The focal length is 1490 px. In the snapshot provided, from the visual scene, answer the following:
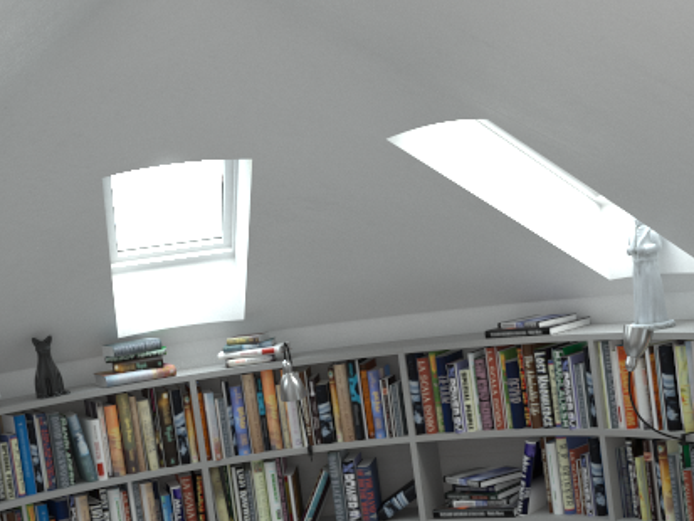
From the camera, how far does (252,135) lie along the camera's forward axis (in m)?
5.59

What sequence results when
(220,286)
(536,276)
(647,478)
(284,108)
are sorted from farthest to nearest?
(220,286) → (536,276) → (647,478) → (284,108)

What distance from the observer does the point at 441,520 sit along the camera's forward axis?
6.47 m

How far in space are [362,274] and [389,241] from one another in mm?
323

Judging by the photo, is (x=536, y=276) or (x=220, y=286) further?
(x=220, y=286)

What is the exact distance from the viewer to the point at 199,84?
17.4 ft

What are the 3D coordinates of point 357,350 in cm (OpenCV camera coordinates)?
(5, 40, 662)

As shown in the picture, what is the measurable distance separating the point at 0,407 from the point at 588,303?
99.6 inches

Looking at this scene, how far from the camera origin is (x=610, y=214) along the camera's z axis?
20.0ft

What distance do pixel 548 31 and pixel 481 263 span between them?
8.60ft

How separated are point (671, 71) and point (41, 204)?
2776 mm

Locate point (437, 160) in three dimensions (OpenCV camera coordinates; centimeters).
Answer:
(34, -38, 566)

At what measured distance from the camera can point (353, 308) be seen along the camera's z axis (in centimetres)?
678

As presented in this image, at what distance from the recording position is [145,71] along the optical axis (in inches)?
204

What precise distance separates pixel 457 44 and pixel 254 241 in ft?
7.02

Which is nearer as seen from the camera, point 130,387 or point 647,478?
point 647,478

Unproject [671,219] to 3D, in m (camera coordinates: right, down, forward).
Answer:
(1.15, -0.15, 5.28)

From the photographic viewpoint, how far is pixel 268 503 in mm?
6675

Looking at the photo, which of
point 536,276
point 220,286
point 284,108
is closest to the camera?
point 284,108

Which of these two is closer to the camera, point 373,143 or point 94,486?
point 373,143

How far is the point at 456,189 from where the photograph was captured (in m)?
5.75

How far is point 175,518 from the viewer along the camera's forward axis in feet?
21.6

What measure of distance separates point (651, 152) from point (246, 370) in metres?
2.62
